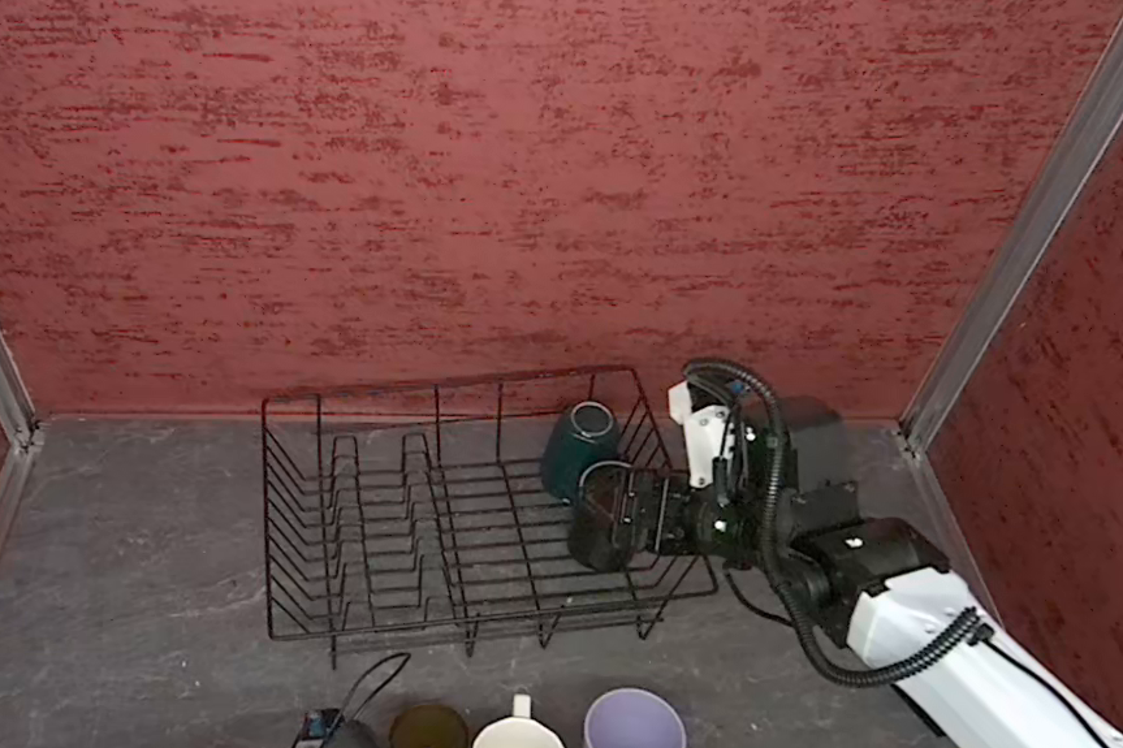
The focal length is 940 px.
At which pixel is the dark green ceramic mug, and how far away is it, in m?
(588, 435), 1.050 m
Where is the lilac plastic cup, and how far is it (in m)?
(638, 736), 0.854 m
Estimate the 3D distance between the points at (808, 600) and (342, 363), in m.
0.74
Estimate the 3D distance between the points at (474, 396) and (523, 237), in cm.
25.1
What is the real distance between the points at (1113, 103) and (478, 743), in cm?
87.6
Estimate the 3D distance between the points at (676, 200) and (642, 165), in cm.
6.2
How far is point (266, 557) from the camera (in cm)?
96.1
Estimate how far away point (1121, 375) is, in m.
0.93
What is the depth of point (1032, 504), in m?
1.06
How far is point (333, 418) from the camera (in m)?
1.27
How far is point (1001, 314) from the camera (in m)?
1.11
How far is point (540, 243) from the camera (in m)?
1.06
